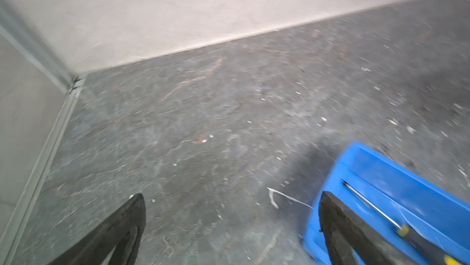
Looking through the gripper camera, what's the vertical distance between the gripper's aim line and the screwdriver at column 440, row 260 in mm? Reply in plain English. Looks like 130 millimeters down.
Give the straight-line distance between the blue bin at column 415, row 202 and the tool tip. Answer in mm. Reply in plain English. Something like 260 millimeters.
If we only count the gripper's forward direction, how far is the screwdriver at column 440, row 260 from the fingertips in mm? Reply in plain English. That'd be 34 millimeters.
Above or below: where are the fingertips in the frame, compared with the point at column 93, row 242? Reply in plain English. In the frame, the fingertips are above the point at column 93, row 242.
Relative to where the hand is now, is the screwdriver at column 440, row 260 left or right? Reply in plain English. My answer: right.
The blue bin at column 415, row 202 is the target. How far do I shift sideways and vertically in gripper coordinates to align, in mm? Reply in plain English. Move the gripper 225 millimeters right and 104 millimeters down.
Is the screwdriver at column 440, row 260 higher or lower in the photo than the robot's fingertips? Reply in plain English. In the photo, the screwdriver at column 440, row 260 appears lower than the robot's fingertips.
